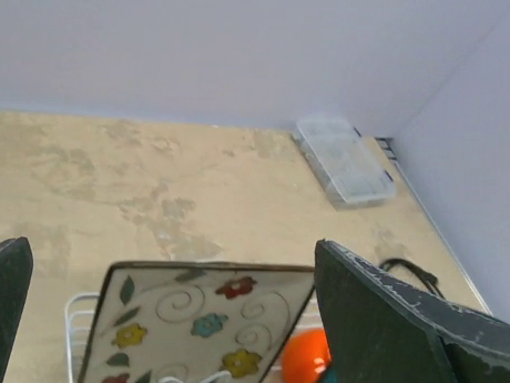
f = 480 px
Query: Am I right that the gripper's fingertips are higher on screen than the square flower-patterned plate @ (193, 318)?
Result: yes
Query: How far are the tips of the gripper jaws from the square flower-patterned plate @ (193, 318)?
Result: 13.4 inches
